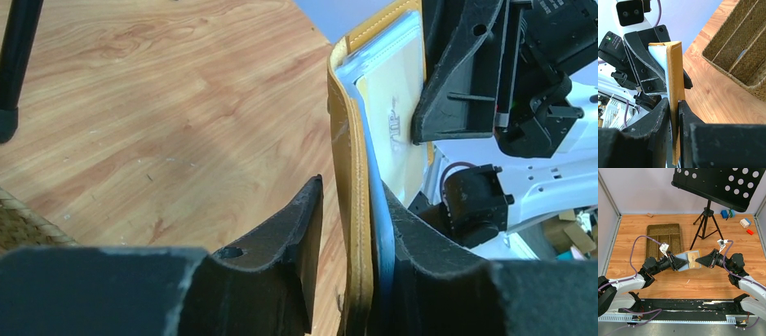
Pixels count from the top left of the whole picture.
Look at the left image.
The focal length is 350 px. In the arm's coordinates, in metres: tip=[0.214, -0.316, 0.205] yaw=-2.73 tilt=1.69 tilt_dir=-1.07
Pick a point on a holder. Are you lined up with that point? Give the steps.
Holder: pixel (349, 157)
Spot straight below the gripper: (170, 320)
Gap right in the picture ~ -0.027 m (measured parallel to the ground, though from here the point appears right of the landing spot)
Gap up in the picture ~ -0.027 m (measured parallel to the ground, though from here the point appears above the landing spot)
Picture right, in the arm's axes = (cos(yaw), sin(yaw)) = (cos(-2.73), sin(-2.73)) = (-0.916, -0.400)
Picture up, in the arm's axes = (-sin(yaw), cos(yaw)) = (0.400, -0.916)
Move = gap right * picture right + gap up * picture up = -0.027 * (-0.916, -0.400) + (-0.027) * (0.400, -0.916) = (0.014, 0.036) m
Goal = tip + move = (0.214, -0.316) + (0.014, 0.036) = (0.228, -0.280) m
Length of the move = sqrt(0.014**2 + 0.036**2) = 0.039 m
Lined up (within 0.02 m)? 0.039 >= 0.02, so no
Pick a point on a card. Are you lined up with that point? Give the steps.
Card: pixel (397, 103)
Spot straight below the gripper: (170, 320)
Gap right in the picture ~ 0.001 m
Gap up in the picture ~ 0.024 m
Picture right, in the arm's axes = (cos(yaw), sin(yaw)) = (cos(-2.73), sin(-2.73)) = (-0.916, -0.400)
Picture up, in the arm's axes = (-sin(yaw), cos(yaw)) = (0.400, -0.916)
Move = gap right * picture right + gap up * picture up = 0.001 * (-0.916, -0.400) + 0.024 * (0.400, -0.916) = (0.009, -0.022) m
Goal = tip + move = (0.214, -0.316) + (0.009, -0.022) = (0.223, -0.338) m
Length of the move = sqrt(0.009**2 + (-0.022)**2) = 0.024 m
Lined up (within 0.02 m)? 0.024 >= 0.02, so no
